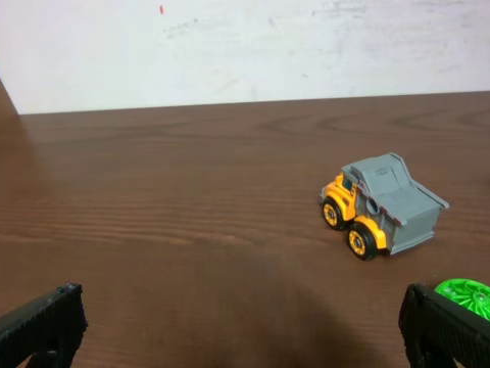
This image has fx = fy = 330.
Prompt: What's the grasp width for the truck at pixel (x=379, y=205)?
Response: I'd estimate 8.8 centimeters.

